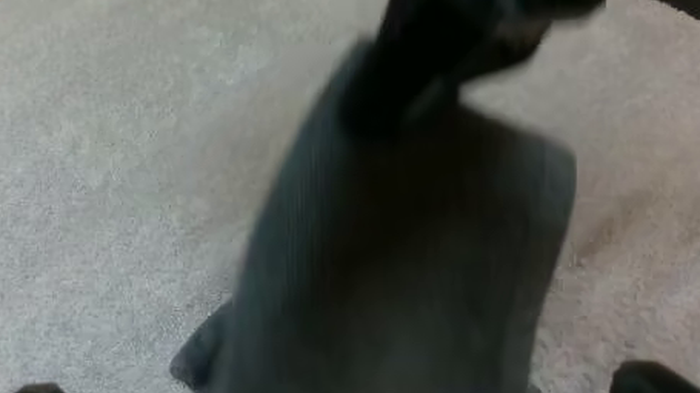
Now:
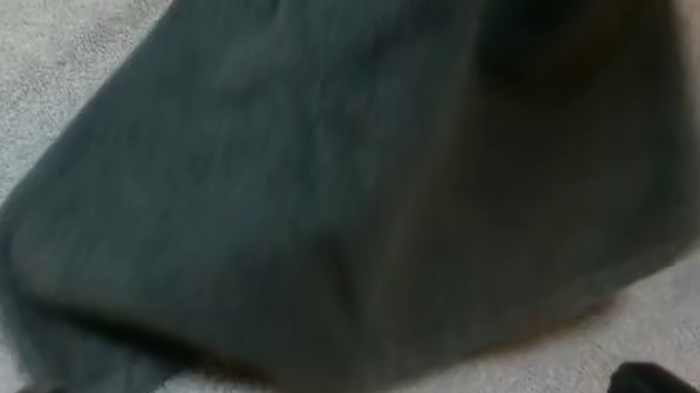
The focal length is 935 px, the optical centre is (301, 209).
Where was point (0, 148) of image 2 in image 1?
[139, 388]
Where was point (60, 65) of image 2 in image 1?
[190, 307]
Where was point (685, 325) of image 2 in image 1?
out of view
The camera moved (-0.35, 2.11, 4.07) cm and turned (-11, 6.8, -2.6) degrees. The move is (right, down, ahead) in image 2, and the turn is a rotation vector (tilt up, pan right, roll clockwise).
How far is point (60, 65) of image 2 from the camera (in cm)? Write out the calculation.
Same point in image 1: (190, 307)
Lens distortion: small
Without the rotation = (190, 307) rotated by (11, -6.8, 2.6) degrees = (75, 119)
Parallax in y = 119 − 65 = 54 px
Pixels from centre = 119 − 209 = -90 px
Depth = (focal length × move down − pixels from centre × move ahead) / parallax = (935 × 2.11 − (-90) × 4.07) / 54 = (1972.85 − (-366.3)) / 54 = 2339.15 / 54 = 43.3 cm
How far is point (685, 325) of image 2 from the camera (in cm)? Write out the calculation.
Same point in image 1: out of view, so can't triangulate
Depth by eye ≈ 41.2 cm
